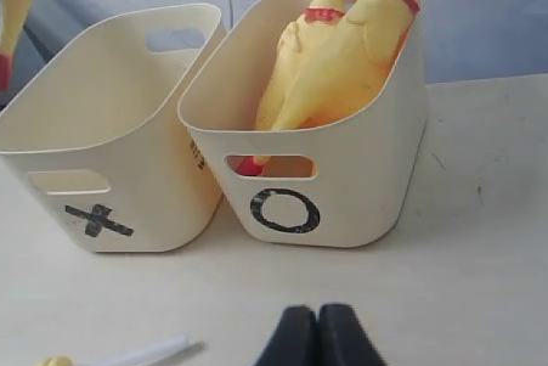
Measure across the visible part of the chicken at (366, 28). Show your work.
Real size ~ 5.1 cm
Edge pixels: (347, 13), (397, 53)
Size in pixels = sqrt((397 - 347)**2 + (53 - 13)**2) = 64 px
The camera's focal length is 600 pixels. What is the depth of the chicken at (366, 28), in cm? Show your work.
Distance = focal length * real size / size in pixels = 600 * 5.1 / 64 = 47.8 cm
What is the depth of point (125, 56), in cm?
70.3
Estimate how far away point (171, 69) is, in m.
0.721
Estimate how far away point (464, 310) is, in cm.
45.6
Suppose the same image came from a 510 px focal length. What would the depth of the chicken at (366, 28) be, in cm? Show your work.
Distance = focal length * real size / size in pixels = 510 * 5.1 / 64 = 40.6 cm
